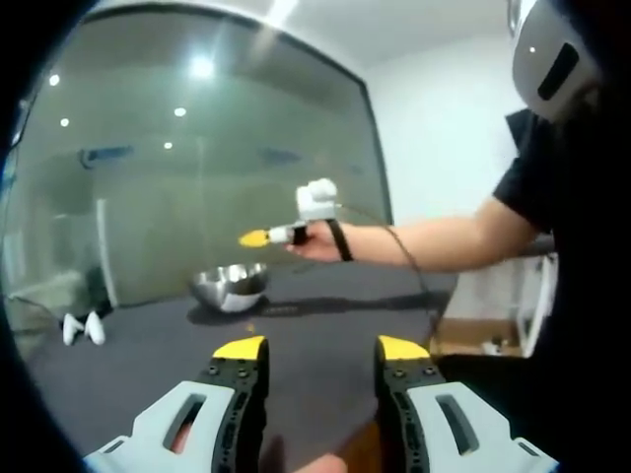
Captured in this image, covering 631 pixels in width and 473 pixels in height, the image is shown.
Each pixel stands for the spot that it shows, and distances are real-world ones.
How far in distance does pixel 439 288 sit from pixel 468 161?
4.244 feet

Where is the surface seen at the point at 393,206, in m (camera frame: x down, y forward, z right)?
(-0.275, 1.656, 0.595)

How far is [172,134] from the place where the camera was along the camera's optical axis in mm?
571

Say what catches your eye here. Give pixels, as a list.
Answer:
- glass wall (197,177)

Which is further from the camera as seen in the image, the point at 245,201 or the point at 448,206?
the point at 448,206

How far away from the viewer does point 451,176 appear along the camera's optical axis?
129.4 cm

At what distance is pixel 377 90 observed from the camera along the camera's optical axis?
1518 millimetres

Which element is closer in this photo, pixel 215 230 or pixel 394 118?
pixel 215 230

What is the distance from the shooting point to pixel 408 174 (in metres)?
1.52

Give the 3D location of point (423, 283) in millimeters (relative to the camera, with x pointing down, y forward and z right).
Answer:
(109, 469, 251)

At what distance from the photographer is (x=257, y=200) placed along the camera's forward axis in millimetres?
872

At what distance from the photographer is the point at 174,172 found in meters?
0.60

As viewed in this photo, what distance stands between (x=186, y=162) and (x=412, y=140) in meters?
1.56

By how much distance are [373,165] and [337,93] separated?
2.094 feet

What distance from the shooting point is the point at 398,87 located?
1.38 m

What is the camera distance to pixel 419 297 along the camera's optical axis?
396 mm

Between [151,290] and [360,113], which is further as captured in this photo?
[360,113]

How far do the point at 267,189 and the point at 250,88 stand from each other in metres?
0.56
